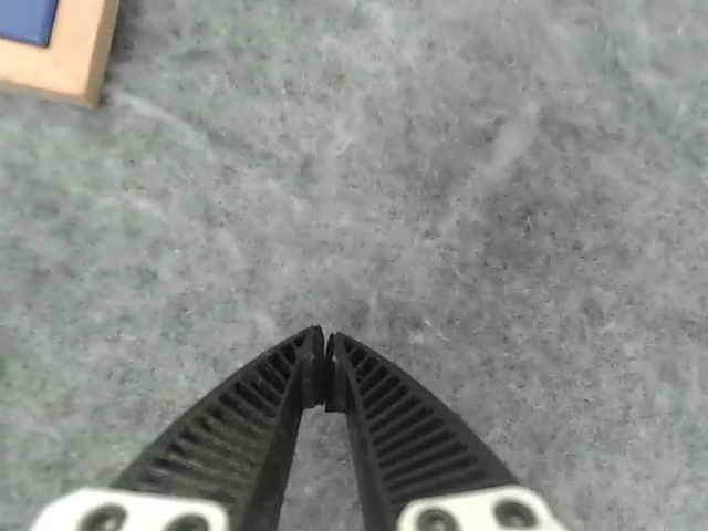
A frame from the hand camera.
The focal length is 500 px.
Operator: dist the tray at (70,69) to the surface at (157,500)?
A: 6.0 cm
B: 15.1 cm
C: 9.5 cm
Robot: C: 9.5 cm
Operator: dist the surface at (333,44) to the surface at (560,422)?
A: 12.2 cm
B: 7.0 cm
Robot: A: 12.2 cm
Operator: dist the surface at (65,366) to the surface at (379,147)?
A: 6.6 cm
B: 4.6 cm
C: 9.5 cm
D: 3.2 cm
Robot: C: 9.5 cm
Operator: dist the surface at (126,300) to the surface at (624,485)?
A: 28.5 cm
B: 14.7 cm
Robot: B: 14.7 cm
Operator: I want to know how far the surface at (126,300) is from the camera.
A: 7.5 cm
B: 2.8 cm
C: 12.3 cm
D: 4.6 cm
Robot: C: 12.3 cm
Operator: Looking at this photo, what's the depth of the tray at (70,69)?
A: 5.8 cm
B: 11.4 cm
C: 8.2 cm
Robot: B: 11.4 cm
